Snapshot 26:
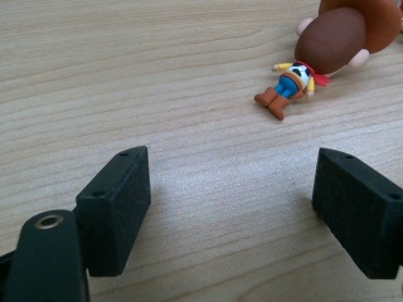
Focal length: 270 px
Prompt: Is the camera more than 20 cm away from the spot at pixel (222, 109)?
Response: No.

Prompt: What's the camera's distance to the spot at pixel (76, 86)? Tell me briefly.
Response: Around 13.6 cm.

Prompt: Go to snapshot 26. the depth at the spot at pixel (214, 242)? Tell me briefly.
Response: The camera is 9.8 cm from the spot at pixel (214, 242).

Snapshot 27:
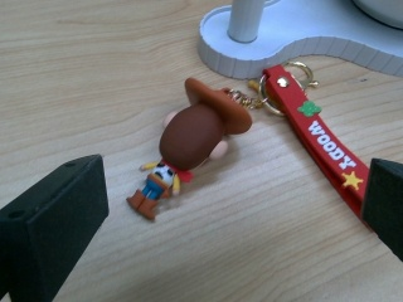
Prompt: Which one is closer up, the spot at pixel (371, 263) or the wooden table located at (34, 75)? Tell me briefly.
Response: Looks like the spot at pixel (371, 263).

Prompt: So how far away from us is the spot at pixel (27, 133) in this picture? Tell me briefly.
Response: I'd say 14.9 cm.

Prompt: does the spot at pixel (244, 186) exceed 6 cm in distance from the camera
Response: Yes.

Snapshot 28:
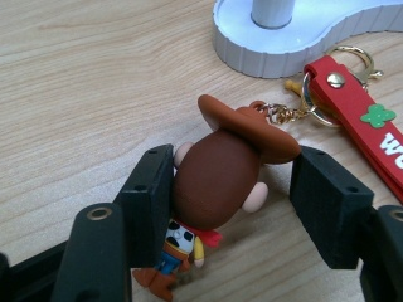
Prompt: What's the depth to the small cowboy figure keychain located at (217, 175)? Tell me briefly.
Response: About 7.5 cm from the camera.

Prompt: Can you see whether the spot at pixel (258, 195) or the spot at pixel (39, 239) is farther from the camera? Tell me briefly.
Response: The spot at pixel (39, 239) sits farther back.

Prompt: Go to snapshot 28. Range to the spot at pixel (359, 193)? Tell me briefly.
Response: Somewhere near 6.5 cm.

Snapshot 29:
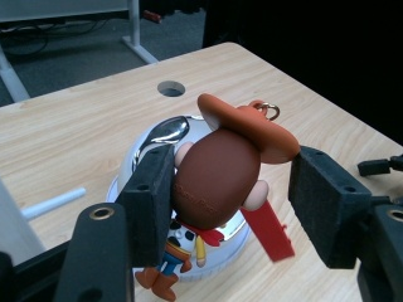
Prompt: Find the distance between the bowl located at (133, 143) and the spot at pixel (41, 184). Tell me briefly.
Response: Estimated: 15.7 cm.

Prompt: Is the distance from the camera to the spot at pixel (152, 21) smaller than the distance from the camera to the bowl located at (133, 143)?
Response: No.

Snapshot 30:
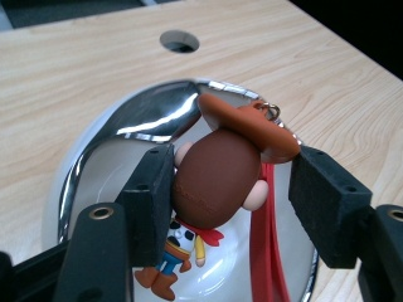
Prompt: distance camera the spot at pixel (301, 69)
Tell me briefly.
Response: About 35.2 cm.

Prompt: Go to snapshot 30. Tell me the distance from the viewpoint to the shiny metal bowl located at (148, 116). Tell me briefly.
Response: Somewhere near 10.4 cm.

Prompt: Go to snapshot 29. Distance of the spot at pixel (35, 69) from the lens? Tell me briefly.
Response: Roughly 154.4 cm.

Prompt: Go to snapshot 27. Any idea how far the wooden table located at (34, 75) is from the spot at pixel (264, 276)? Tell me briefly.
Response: I get 17.3 cm.

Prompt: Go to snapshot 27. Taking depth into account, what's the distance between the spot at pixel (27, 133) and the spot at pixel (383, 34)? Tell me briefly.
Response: Approximately 24.3 cm.

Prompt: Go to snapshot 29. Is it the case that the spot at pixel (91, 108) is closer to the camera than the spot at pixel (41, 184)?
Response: No.

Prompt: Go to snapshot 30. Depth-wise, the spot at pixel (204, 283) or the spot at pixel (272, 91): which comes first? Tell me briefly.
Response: Going with the spot at pixel (204, 283).

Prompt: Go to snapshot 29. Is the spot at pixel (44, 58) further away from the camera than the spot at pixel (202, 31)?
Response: No.

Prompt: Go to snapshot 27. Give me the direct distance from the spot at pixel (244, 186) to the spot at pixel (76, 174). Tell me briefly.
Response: Estimated: 8.9 cm.

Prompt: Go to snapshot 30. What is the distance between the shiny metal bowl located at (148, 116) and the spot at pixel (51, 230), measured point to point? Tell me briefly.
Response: About 5.2 cm apart.

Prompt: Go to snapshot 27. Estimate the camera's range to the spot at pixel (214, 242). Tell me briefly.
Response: It's 12.8 cm away.

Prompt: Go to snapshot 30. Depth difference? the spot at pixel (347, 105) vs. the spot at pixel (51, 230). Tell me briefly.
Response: The gap is 23.4 cm.

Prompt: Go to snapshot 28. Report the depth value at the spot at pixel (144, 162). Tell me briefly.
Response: Roughly 8.2 cm.

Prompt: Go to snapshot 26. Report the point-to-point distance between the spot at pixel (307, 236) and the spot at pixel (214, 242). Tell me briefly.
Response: They're about 3.4 cm apart.

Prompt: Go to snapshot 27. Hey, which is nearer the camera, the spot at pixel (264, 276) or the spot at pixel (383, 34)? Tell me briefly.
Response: The spot at pixel (264, 276), by the look of it.

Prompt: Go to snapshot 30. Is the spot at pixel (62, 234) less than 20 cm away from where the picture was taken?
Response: Yes.

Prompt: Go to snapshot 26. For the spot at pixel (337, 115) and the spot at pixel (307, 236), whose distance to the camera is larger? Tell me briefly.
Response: That would be the spot at pixel (337, 115).

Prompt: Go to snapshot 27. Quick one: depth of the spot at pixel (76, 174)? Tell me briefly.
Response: Roughly 7.5 cm from the viewpoint.

